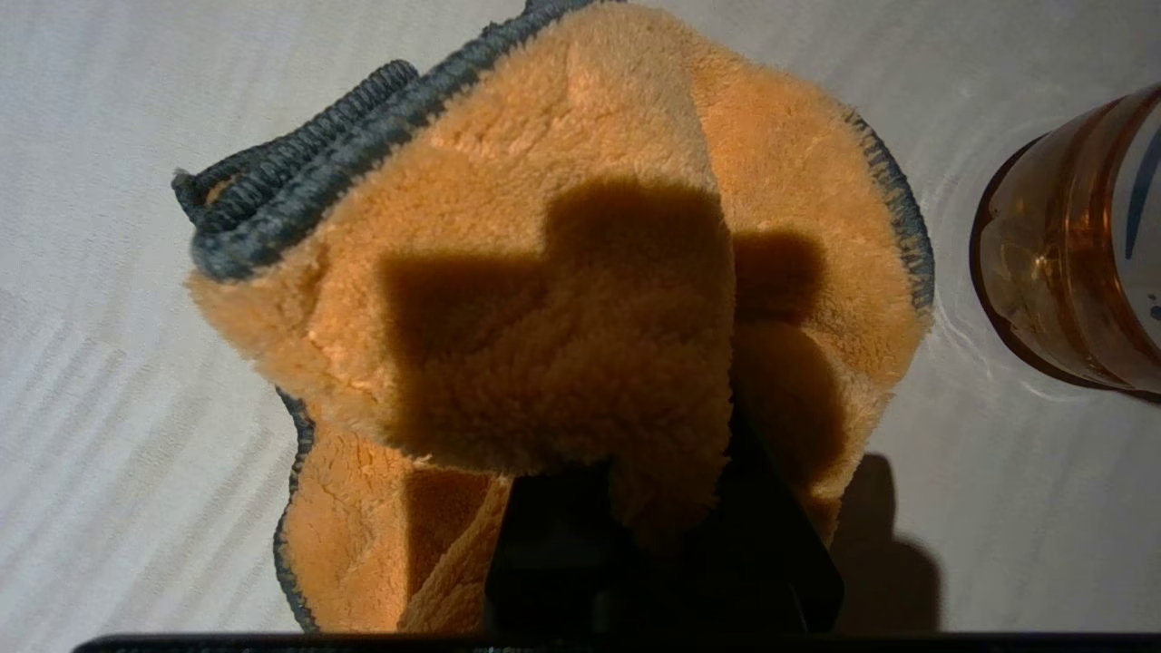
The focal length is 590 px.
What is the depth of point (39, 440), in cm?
14.9
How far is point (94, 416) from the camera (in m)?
0.149
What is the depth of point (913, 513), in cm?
15.0
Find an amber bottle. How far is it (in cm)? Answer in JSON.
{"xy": [1069, 246], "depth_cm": 12.0}
